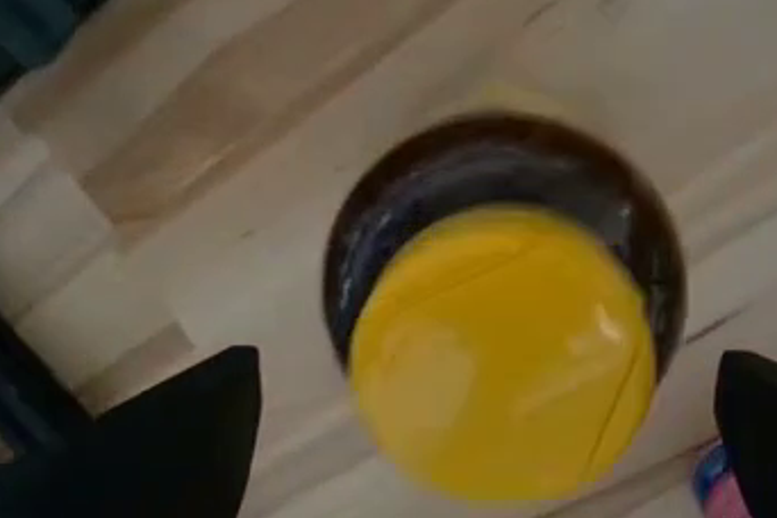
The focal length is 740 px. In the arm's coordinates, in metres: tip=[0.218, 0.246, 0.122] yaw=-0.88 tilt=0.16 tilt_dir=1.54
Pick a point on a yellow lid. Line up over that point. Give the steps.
Yellow lid: at (500, 351)
Going straight down, the gripper lands at: (504, 390)
Gap right in the picture ≈ -0.001 m
Gap up in the picture ≈ 0.007 m
Picture right, in the arm's axes = (cos(yaw), sin(yaw)) = (cos(-0.88), sin(-0.88)) = (0.637, -0.771)
Picture up, in the arm's axes = (-sin(yaw), cos(yaw)) = (0.771, 0.637)
Move = gap right × picture right + gap up × picture up = -0.001 × (0.637, -0.771) + 0.007 × (0.771, 0.637) = (0.005, 0.005) m
New position = tip + move = (0.218, 0.246) + (0.005, 0.005) = (0.223, 0.251) m
Distance to move = √(0.005² + 0.005²) = 0.007 m
Lined up before moving (within 0.02 m)? 0.007 < 0.02, so yes
